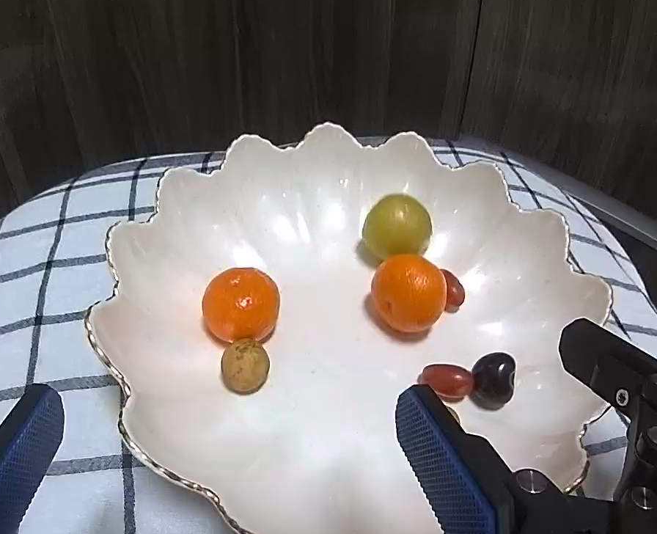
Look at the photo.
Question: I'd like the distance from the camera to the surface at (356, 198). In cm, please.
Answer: 32.7 cm

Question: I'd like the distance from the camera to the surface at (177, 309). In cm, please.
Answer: 24.8 cm

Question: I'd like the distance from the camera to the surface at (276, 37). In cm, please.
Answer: 64.7 cm

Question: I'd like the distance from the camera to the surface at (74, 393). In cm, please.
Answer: 21.9 cm

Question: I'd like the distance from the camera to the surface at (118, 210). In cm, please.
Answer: 33.9 cm

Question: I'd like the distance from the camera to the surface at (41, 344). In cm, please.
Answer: 23.7 cm

